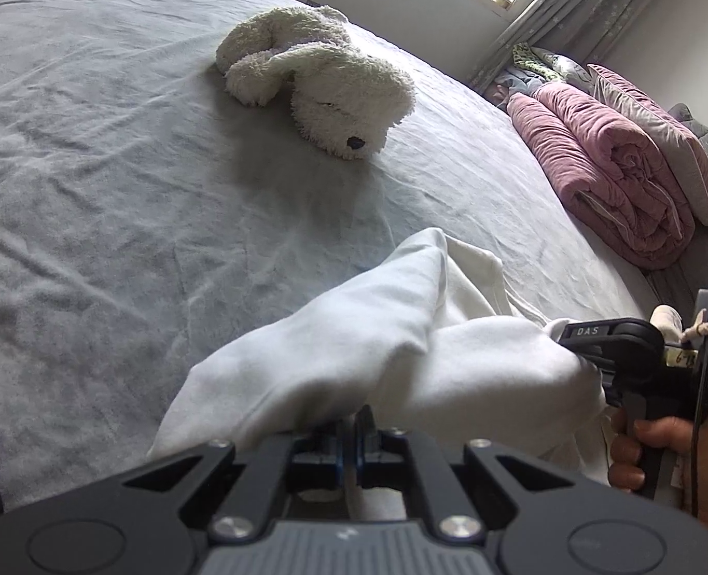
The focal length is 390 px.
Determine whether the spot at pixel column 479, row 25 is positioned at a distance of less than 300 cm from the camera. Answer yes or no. Yes.
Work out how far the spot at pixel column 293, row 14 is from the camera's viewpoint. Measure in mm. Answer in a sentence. The z-distance from the camera to the spot at pixel column 293, row 14 is 407 mm.
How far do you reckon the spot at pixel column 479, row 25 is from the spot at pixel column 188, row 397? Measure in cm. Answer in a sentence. The actual distance between the spot at pixel column 479, row 25 and the spot at pixel column 188, row 397 is close to 242.2 cm.
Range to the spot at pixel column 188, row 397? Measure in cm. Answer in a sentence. The distance from the camera to the spot at pixel column 188, row 397 is 14.3 cm.
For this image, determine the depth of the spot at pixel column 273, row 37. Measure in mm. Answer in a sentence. The depth of the spot at pixel column 273, row 37 is 409 mm.
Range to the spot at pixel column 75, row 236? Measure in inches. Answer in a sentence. The distance between the lens and the spot at pixel column 75, row 236 is 7.2 in.
